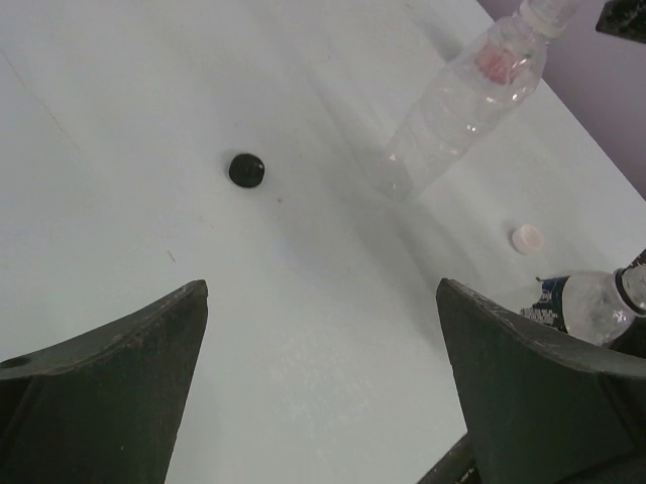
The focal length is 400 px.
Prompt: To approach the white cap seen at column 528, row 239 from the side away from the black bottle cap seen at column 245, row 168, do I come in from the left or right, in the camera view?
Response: right

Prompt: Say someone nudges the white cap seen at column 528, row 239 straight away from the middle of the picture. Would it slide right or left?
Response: right

